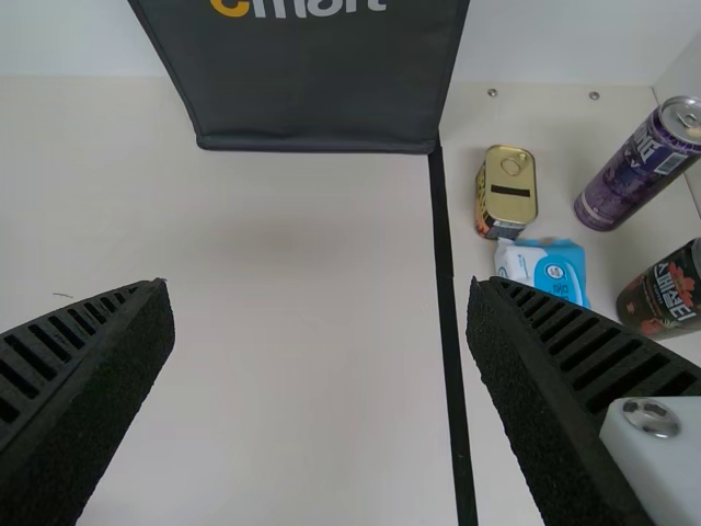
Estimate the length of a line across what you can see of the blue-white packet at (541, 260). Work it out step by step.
Physical size ~ 9.0 cm
Opposite edges: (498, 244), (585, 276)
Apparent size = sqrt((585 - 498)**2 + (276 - 244)**2) = 93 px
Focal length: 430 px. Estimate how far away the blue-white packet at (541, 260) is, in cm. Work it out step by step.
Depth = focal length * physical size / apparent size = 430 * 9.0 / 93 = 41.6 cm
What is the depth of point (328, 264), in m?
0.479
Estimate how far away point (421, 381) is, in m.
0.427
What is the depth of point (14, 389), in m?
0.071
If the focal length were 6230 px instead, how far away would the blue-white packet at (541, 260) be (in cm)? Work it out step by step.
Depth = focal length * physical size / apparent size = 6230 * 9.0 / 93 = 602.9 cm
